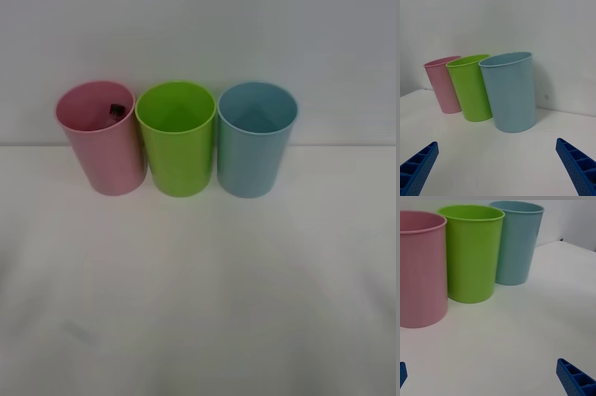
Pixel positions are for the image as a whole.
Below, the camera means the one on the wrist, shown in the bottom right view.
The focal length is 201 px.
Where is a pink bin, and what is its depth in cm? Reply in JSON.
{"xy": [410, 273], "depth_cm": 38.4}
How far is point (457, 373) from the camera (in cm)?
37.8
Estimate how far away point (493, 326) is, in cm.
49.1
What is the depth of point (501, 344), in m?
0.441
